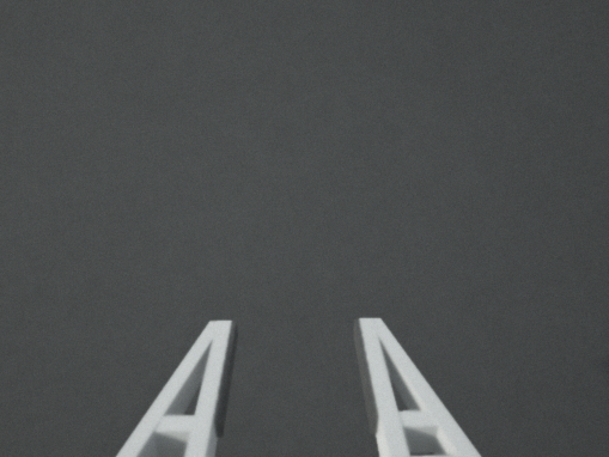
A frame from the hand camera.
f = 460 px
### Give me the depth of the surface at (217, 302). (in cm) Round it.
The surface at (217, 302) has a depth from the camera of 18 cm.

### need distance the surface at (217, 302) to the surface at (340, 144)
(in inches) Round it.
Between the surface at (217, 302) and the surface at (340, 144), the distance is 3 in.

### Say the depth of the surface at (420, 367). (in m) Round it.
From where the picture was taken, the surface at (420, 367) is about 0.18 m away.

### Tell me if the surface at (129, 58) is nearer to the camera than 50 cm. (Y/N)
Y

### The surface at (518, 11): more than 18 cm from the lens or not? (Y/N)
Y

